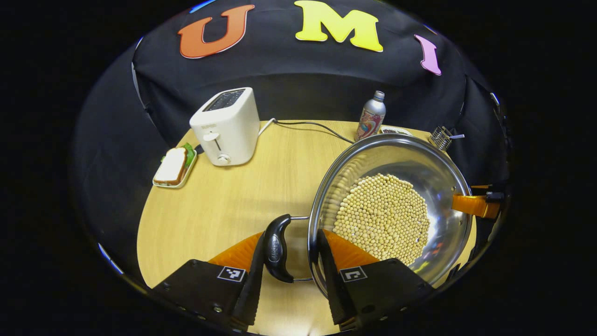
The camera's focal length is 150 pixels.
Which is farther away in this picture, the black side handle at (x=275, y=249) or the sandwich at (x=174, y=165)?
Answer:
The sandwich.
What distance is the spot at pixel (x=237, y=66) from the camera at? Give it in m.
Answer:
The camera is 0.400 m from the spot at pixel (x=237, y=66).
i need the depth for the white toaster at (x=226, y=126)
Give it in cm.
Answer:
I'd say 27.6 cm.
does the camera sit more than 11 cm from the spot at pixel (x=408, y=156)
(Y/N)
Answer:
Y
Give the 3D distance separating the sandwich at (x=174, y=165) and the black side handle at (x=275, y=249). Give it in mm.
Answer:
They're about 415 mm apart.
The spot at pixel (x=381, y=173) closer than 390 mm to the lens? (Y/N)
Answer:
Y
